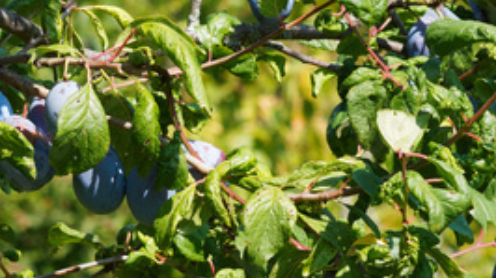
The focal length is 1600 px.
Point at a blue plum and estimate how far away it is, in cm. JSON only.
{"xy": [38, 157], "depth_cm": 99.1}
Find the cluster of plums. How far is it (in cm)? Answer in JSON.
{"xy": [88, 181], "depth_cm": 98.7}
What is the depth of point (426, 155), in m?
0.893
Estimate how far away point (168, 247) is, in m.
0.893
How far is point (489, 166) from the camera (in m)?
0.912
